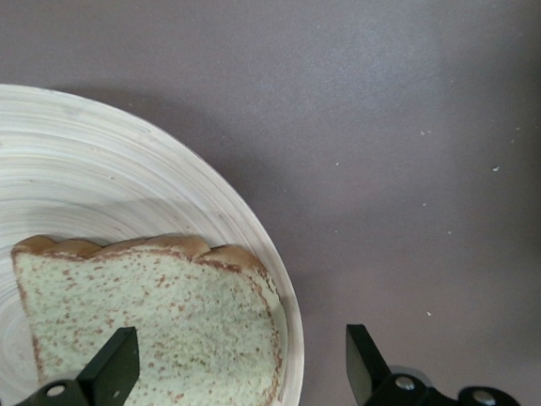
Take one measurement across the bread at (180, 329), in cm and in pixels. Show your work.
True span ≈ 13.7 cm
Opposite edges: (31, 329), (285, 329)
Apparent span = 285 - 31 = 254 px
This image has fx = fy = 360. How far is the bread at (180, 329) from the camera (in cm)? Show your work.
Distance from the camera = focal length * true span / apparent span = 360 * 13.7 / 254 = 19.4 cm
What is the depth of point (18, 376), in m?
0.21
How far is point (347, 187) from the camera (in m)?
0.22
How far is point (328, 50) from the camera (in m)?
0.20
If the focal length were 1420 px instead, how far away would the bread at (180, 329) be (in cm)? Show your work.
Distance from the camera = focal length * true span / apparent span = 1420 * 13.7 / 254 = 76.6 cm
